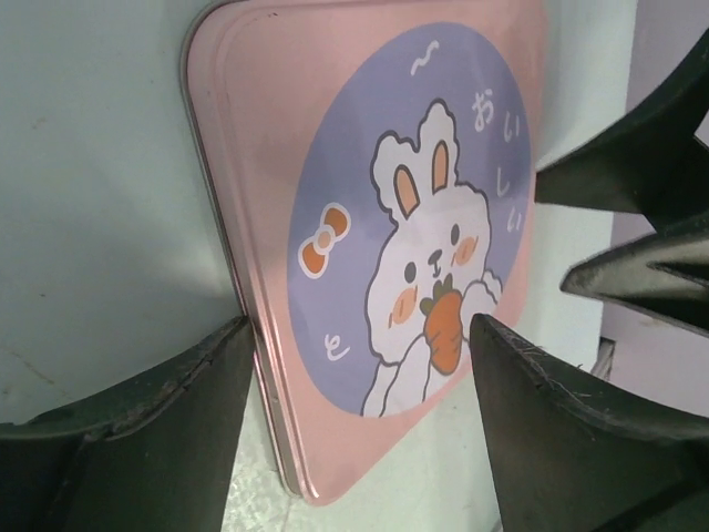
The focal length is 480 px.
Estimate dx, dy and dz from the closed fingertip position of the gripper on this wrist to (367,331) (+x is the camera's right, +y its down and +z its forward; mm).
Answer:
(3, 7, 35)

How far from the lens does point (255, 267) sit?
0.458 ft

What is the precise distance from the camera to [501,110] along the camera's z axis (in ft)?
0.719

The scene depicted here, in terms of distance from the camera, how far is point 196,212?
0.431ft

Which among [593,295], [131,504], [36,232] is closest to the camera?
[131,504]

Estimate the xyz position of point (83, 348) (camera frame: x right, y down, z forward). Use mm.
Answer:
(-66, 20, 118)

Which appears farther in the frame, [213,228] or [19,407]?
[213,228]

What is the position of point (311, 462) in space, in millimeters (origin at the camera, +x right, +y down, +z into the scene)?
(-16, 74, 179)

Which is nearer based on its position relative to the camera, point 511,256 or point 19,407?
point 19,407

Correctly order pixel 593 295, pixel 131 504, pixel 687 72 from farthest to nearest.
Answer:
pixel 687 72 > pixel 593 295 > pixel 131 504

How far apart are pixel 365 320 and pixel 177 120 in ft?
0.316

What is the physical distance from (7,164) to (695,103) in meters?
0.285

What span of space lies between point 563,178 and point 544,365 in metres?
0.194

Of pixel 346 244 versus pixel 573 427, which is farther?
pixel 346 244

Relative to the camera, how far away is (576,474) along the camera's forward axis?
0.074m

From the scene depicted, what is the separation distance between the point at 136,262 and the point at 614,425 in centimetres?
11.1

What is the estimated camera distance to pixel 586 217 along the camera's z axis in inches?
15.26

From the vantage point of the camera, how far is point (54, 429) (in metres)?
0.062

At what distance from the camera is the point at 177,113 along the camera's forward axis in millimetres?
121

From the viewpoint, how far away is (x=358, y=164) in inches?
6.24

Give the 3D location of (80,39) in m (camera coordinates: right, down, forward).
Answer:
(-0.058, -0.048, 0.102)

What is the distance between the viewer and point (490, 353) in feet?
0.415

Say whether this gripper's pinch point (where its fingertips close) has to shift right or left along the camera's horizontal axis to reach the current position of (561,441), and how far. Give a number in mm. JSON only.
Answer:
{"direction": "right", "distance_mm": 33}

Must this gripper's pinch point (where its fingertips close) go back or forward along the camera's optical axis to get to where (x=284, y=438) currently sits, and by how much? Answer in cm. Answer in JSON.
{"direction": "forward", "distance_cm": 2.2}

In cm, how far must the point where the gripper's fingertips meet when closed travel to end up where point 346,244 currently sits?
2.9

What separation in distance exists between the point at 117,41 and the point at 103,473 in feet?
0.299

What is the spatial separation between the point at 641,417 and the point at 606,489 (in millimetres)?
13
